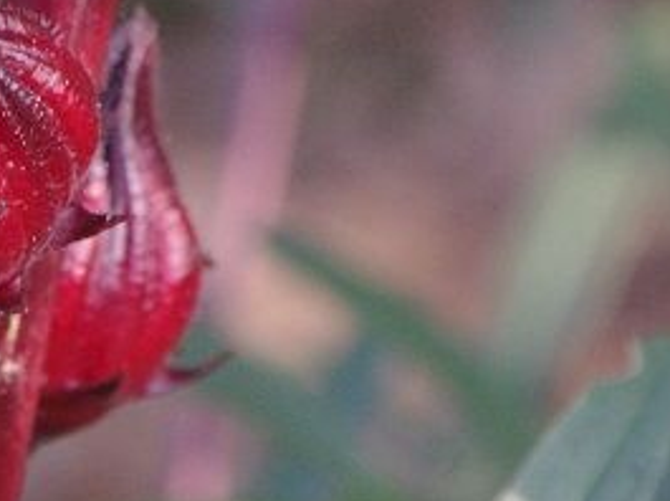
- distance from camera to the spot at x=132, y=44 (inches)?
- ~16.8 inches
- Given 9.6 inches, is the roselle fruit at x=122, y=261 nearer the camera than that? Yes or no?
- No
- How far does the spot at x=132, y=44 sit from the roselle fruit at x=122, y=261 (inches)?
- ~0.9 inches
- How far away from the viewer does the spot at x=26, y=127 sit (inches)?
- ~14.9 inches
